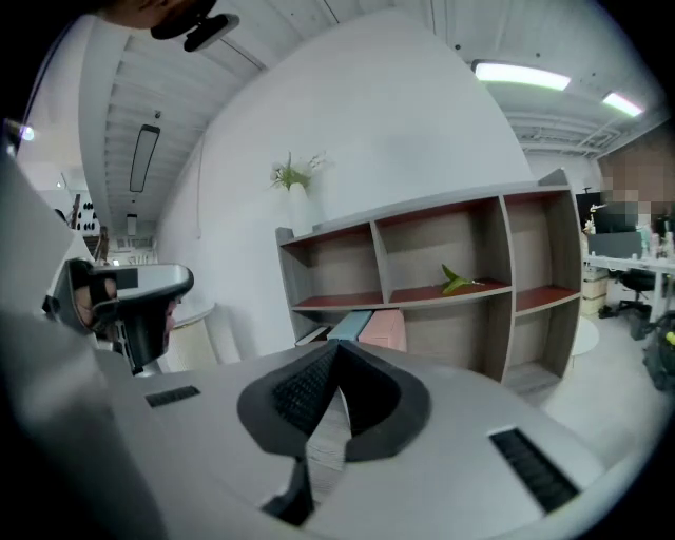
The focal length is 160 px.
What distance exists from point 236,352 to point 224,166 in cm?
135.5

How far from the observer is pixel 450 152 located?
1.227 ft

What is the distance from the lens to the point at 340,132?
511mm

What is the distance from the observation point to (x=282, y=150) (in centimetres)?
63.0

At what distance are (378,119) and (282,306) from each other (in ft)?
2.848

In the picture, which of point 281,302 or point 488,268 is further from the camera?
point 281,302

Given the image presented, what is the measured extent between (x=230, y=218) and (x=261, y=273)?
1.417 feet

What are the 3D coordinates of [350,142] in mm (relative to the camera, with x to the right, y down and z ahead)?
(35, -453, 500)

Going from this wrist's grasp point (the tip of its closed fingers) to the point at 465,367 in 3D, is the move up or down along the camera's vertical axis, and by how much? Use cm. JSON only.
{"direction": "down", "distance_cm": 29.2}

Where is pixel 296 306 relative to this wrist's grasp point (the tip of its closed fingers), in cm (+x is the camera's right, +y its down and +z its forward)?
(-13.5, 7.6, 38.4)

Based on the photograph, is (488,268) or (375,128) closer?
(488,268)

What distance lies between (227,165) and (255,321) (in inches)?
40.96

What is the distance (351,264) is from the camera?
21.12 inches

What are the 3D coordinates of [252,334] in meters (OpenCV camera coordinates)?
(-0.536, 0.417, 0.847)

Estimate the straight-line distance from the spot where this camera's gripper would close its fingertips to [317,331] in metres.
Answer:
0.485

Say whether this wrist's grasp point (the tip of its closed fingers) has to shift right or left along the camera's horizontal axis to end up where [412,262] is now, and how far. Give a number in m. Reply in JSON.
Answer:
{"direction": "right", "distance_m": 0.224}

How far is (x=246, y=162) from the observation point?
2.443ft

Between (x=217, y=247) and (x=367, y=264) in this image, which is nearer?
(x=367, y=264)

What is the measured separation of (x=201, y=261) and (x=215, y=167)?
29.91 inches

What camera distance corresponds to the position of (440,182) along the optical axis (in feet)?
1.326

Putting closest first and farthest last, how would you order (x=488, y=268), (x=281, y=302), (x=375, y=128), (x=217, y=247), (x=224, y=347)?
(x=488, y=268), (x=375, y=128), (x=281, y=302), (x=217, y=247), (x=224, y=347)

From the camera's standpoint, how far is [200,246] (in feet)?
3.495

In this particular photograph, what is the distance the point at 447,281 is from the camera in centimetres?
41.9

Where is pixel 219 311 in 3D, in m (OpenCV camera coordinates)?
(-0.916, 0.346, 1.009)

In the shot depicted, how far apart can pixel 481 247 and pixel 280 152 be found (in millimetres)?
888

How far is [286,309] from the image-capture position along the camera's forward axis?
2.298ft

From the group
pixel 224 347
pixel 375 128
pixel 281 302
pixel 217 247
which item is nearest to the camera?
pixel 375 128
